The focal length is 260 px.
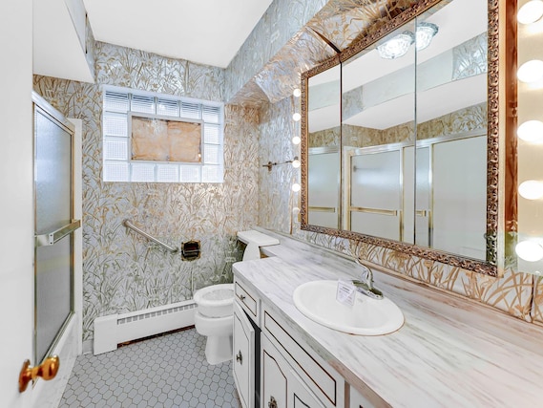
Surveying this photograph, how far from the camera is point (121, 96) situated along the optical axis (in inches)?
88.1

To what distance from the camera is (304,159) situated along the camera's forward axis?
172cm

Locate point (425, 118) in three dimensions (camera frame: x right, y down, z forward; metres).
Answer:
(0.62, -0.34, 1.02)

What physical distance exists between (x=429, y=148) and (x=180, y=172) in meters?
2.07

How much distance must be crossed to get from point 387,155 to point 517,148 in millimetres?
466

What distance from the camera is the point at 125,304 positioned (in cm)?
220

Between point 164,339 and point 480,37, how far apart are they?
2752 mm

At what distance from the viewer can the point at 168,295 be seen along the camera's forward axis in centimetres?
235

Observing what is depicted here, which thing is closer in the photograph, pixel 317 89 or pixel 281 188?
pixel 317 89

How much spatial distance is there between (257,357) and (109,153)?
1989 millimetres

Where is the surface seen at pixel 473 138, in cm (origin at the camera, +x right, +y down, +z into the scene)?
(69, -22, 87)

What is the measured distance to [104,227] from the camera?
6.91 feet

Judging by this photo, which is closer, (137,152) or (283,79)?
(283,79)

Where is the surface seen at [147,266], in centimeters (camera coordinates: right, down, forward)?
(-108, 54, 226)

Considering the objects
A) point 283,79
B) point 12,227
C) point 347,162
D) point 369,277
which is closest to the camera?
point 12,227

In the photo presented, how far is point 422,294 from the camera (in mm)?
1035

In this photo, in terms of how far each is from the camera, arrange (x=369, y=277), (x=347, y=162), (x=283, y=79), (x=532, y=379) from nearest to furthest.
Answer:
(x=532, y=379)
(x=369, y=277)
(x=347, y=162)
(x=283, y=79)

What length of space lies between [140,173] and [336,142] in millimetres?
1730

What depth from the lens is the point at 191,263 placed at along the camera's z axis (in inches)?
95.6

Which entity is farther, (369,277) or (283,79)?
(283,79)

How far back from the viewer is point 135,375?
182 centimetres

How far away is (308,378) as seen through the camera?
881mm

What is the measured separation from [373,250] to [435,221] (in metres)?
0.37
